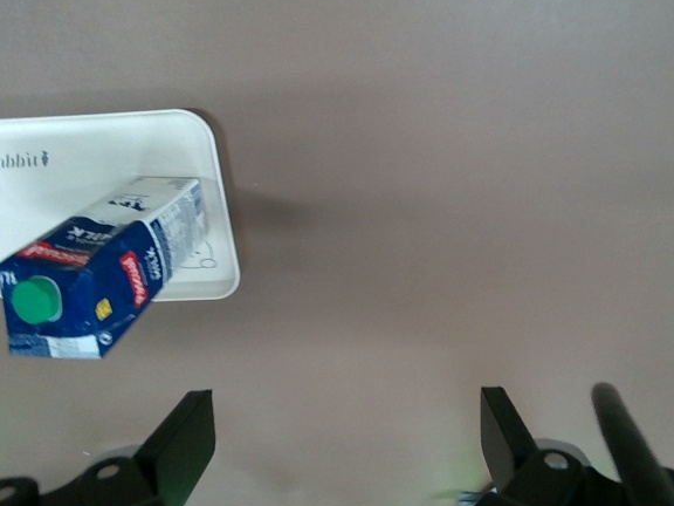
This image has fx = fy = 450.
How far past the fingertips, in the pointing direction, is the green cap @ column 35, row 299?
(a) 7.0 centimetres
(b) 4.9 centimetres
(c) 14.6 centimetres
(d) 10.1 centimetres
(c)
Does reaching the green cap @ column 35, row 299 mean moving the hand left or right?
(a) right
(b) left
(b)
